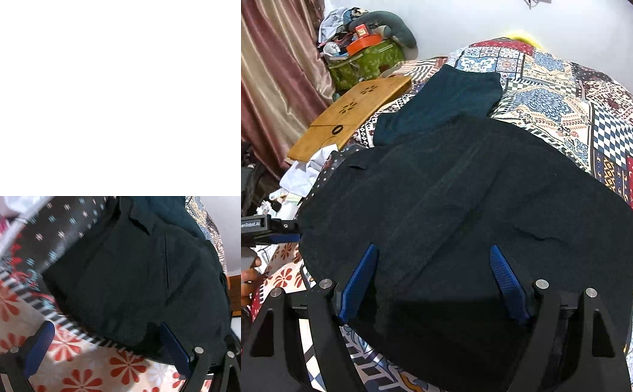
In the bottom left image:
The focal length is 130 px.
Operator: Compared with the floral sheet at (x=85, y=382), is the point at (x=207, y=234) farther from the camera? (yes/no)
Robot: yes
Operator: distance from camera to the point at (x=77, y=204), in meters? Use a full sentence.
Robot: The point at (x=77, y=204) lies at roughly 0.115 meters from the camera.
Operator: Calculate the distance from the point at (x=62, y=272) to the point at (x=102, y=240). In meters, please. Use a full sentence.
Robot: The actual distance between the point at (x=62, y=272) and the point at (x=102, y=240) is close to 0.052 meters.
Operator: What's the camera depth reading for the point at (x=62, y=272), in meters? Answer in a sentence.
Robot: The distance between the camera and the point at (x=62, y=272) comes out to 0.105 meters.
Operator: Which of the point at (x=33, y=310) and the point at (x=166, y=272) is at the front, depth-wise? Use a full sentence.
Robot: Weighing the point at (x=33, y=310) against the point at (x=166, y=272) for camera distance, the nearer is the point at (x=33, y=310).
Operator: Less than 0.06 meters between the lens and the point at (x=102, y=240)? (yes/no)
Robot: no
